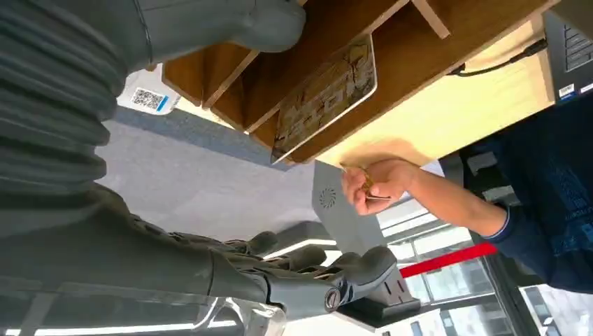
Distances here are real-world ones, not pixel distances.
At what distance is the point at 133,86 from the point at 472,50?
0.231 metres

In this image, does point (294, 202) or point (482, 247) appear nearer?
point (482, 247)

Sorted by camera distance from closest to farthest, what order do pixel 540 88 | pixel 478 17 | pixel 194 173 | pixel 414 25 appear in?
pixel 478 17 < pixel 414 25 < pixel 540 88 < pixel 194 173

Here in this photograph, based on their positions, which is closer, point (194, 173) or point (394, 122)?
point (394, 122)

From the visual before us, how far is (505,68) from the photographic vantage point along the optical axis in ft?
1.158

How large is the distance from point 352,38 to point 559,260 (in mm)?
758

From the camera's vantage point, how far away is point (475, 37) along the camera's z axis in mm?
112

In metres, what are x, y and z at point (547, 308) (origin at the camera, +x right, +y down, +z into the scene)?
(2.517, 1.389, 3.015)

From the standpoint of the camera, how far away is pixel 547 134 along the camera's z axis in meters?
0.669

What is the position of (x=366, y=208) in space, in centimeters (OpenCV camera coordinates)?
(11.6, 6.4, 50.4)

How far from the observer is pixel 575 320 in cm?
286.3

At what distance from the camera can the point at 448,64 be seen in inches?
4.64

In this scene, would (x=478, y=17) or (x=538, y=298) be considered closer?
(x=478, y=17)

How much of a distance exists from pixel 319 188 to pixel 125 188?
55.98 inches

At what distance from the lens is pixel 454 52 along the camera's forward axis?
11.7 centimetres

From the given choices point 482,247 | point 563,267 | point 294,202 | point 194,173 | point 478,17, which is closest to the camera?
point 478,17

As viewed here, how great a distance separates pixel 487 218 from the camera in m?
0.561

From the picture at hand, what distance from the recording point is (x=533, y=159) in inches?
27.38

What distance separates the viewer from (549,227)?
648 mm

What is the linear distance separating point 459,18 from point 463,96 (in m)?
0.309

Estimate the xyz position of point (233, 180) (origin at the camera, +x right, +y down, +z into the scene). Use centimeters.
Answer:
(-46.3, 7.3, 220.5)

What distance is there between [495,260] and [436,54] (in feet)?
11.541

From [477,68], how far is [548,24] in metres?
0.068
